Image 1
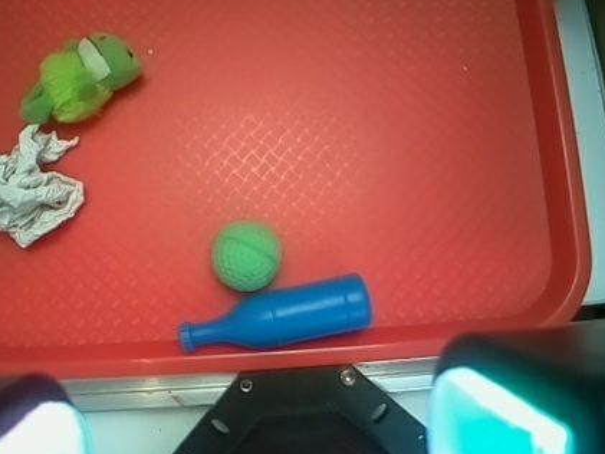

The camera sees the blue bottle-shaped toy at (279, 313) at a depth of 264 millimetres.
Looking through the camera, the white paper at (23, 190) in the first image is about 263 millimetres away.
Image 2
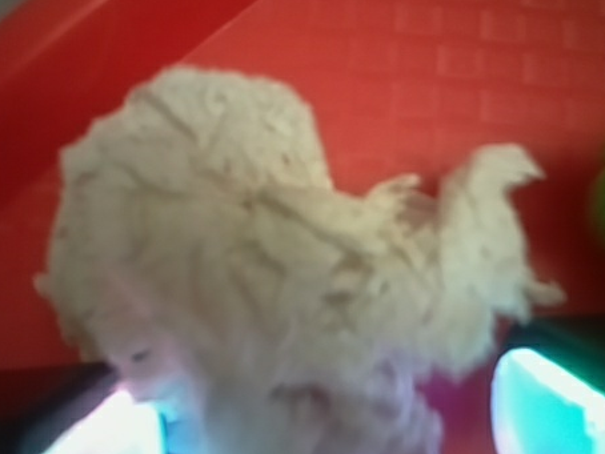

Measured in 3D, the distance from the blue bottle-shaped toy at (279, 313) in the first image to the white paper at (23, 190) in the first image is 166 millimetres.
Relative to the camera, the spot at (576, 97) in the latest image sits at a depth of 78 millimetres.
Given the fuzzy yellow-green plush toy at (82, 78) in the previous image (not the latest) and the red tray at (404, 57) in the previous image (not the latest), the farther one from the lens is the red tray.
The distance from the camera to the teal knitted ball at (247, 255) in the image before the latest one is 269 millimetres.
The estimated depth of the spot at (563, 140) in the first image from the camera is 308 millimetres.
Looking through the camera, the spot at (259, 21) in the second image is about 81 millimetres away.
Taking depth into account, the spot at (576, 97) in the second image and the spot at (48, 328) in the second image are 103 millimetres apart.
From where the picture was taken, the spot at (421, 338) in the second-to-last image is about 282 millimetres away.
